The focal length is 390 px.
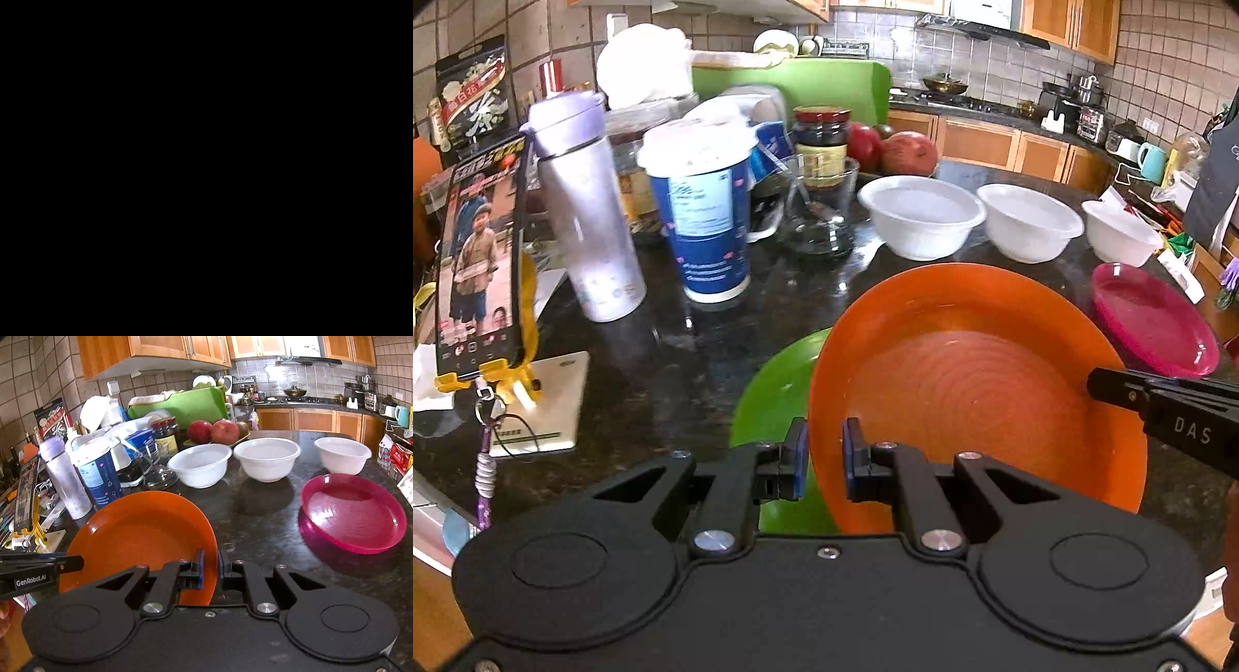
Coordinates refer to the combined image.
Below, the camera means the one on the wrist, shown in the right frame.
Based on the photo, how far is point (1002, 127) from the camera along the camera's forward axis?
2129 millimetres

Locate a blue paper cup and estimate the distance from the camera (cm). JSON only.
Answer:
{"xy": [707, 217], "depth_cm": 26.0}

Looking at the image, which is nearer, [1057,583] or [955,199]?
[1057,583]

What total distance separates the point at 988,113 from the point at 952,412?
2.725 m

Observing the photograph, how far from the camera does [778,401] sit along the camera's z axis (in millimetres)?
230

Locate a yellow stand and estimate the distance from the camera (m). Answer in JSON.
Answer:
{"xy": [529, 315], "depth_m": 0.174}

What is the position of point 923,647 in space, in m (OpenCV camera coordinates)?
(0.012, 0.040, 0.037)

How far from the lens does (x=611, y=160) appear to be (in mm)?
240

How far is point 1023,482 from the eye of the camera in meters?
0.077

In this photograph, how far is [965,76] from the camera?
237.1 cm

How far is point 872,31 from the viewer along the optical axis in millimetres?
2223

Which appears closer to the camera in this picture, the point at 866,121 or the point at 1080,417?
the point at 1080,417

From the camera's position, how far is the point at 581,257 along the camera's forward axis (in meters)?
0.256

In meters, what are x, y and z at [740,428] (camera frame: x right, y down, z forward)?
(-0.048, 0.049, 0.202)

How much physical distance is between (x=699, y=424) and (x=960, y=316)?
17.1cm

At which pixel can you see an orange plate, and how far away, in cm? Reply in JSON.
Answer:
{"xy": [975, 393], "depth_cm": 18.5}

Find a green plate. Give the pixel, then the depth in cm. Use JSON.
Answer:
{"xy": [774, 408], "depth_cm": 22.6}

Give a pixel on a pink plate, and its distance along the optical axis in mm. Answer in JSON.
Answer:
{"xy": [1152, 321], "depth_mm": 320}

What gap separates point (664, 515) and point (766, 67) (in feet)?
2.249

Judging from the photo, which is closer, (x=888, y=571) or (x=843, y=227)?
(x=888, y=571)

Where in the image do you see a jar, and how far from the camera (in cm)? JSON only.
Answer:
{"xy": [821, 140], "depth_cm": 38.1}

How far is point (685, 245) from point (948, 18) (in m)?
2.685

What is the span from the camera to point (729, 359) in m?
0.273
